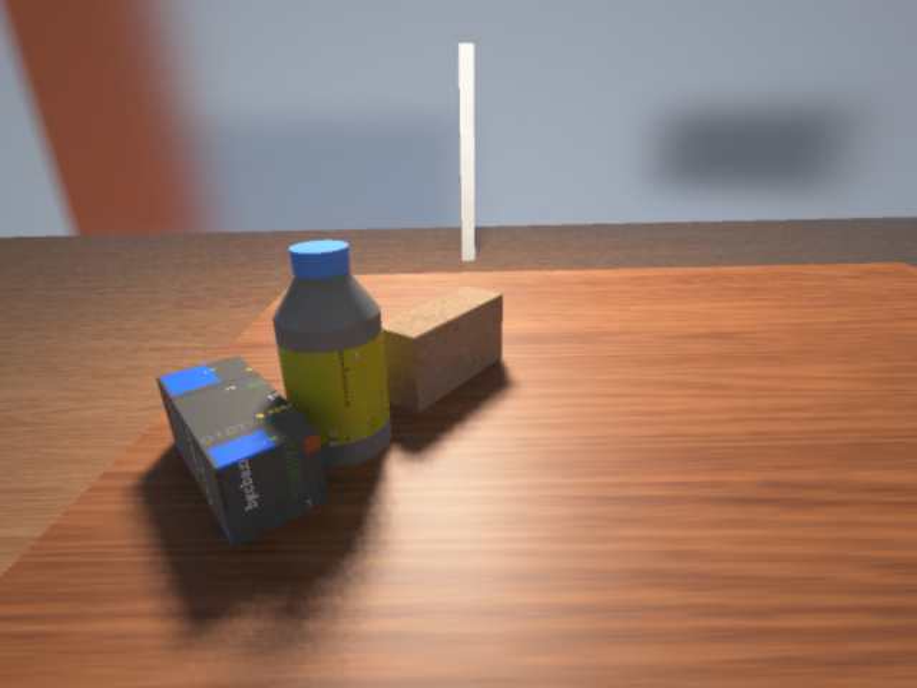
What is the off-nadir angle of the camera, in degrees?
66

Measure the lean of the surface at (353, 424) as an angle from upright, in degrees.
0

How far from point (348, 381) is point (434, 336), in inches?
3.2

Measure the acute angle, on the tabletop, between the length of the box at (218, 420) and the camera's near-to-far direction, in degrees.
39

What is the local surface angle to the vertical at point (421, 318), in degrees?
90

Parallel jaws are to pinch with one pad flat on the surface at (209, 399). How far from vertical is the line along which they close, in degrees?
0

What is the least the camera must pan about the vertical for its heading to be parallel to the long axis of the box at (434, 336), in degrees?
36

